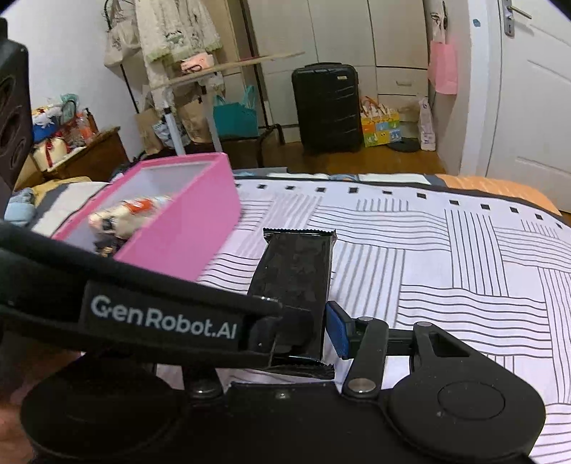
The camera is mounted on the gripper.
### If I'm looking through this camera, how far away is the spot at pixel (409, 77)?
roughly 1.30 m

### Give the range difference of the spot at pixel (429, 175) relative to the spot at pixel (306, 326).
roughly 0.33 m

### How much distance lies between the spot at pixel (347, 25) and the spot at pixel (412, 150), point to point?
roughly 0.84 m

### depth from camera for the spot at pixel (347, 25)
roughly 1.17 m

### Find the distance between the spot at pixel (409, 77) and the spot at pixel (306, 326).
roughly 1.71 m

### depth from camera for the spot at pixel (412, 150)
roughly 1.43 m

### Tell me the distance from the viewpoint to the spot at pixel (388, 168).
roughly 1.32 m

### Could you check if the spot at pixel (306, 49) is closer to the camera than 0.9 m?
no

